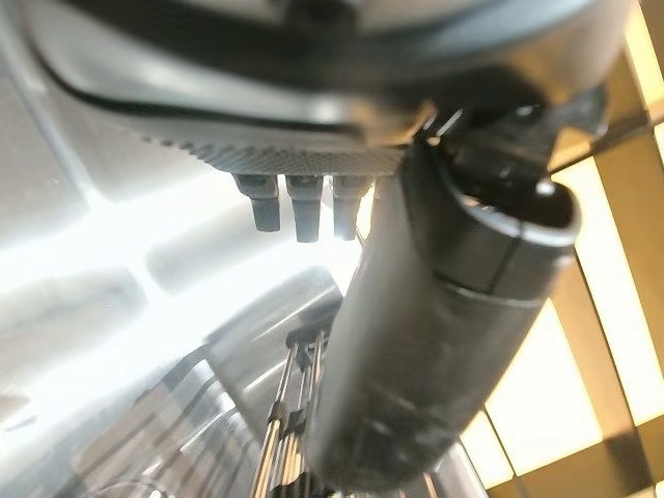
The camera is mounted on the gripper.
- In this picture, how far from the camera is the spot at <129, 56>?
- approx. 1.7 inches
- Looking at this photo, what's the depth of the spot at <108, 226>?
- approx. 12.8 inches
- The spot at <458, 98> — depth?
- approx. 1.9 inches
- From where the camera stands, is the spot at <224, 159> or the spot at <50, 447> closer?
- the spot at <224, 159>
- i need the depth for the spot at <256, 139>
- approx. 2.5 inches
